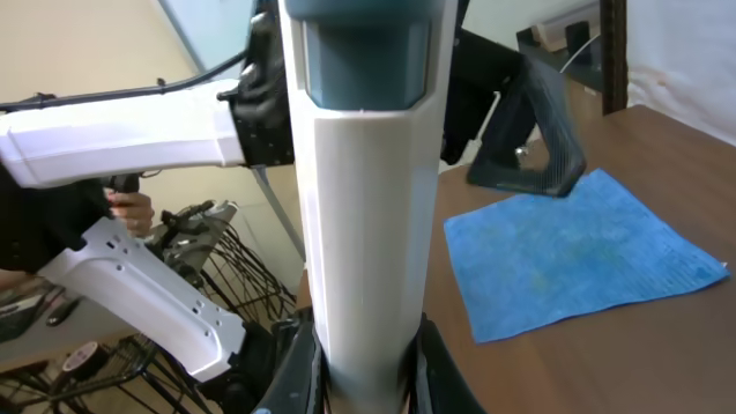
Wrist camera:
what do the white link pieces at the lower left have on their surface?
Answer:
the lower one has a few small round holes in it.
Estimate how far from the lens the point at (362, 197) is.
Answer:
approximately 0.057 m
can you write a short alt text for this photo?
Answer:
a white and black robot arm reaches over a brown tabletop with a blue cloth lying on it.
In terms of depth, which comes first from the camera: point (425, 237) or the blue cloth at (565, 259)?
Answer:
point (425, 237)
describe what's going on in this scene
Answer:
a pale, rounded part fills the middle of the view, with white robot arm links and black joints around it. a blue cloth lies on a brown table to the right, and a dark gripper-like piece hangs over its edge. on the left, someone's hand is holding something dark near a cluttered surface with cables.
